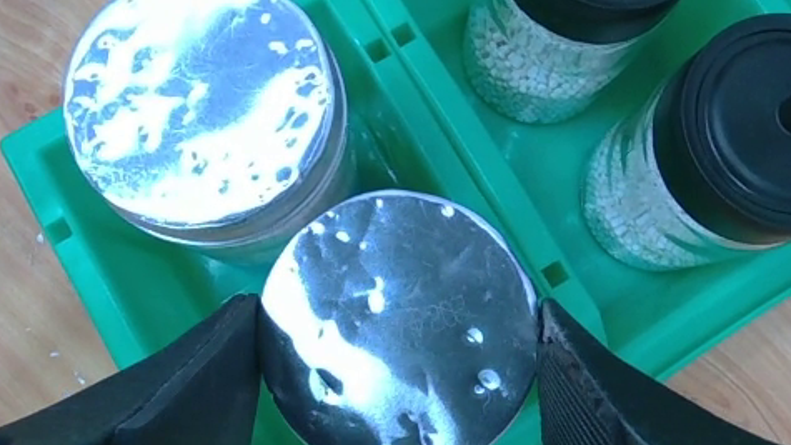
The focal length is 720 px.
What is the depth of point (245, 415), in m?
0.126
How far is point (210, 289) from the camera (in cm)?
28.9
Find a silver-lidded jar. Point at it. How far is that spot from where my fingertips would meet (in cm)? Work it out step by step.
Where the fingertips would meet: at (395, 312), depth ≈ 14.9 cm
Silver-lidded jar: at (203, 82), depth ≈ 14.6 cm
Ahead = object depth − fingertip depth = 14.6 − 14.9 = -0.3 cm
Right of the fingertips ≈ -3.9 cm
Down from the fingertips ≈ -4.7 cm
Straight-line distance = √(ahead² + right² + down²) = √((-0.3)² + (-3.9)² + (-4.7)²) = 6.1 cm
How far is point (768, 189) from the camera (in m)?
0.191
